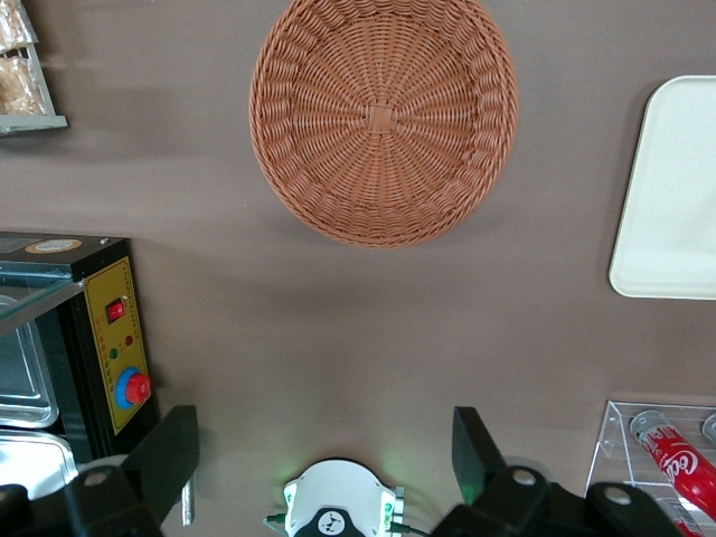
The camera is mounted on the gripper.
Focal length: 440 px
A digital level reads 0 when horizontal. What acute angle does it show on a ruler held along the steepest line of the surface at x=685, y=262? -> 0 degrees
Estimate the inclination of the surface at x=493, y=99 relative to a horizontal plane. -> 62 degrees
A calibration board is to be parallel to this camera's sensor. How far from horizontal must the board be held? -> 20 degrees
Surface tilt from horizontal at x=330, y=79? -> 2 degrees
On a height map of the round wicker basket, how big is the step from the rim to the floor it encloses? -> 4.5 cm
